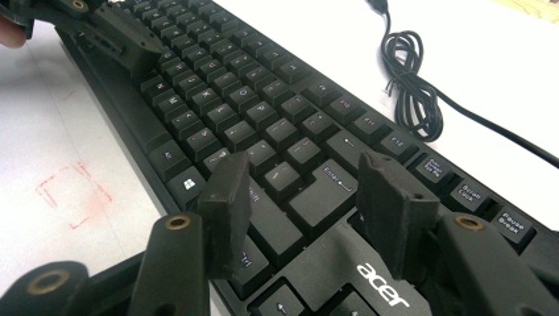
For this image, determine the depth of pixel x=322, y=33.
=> Pixel x=322, y=33 sits about 261 millimeters away.
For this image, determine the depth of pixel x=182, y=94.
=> Pixel x=182, y=94 sits about 187 millimeters away.
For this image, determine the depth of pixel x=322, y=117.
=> Pixel x=322, y=117 sits about 164 millimeters away.
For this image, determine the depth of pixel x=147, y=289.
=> Pixel x=147, y=289 sits about 51 millimeters away.
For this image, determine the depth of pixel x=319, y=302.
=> Pixel x=319, y=302 sits about 112 millimeters away.
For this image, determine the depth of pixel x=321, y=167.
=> Pixel x=321, y=167 sits about 145 millimeters away.
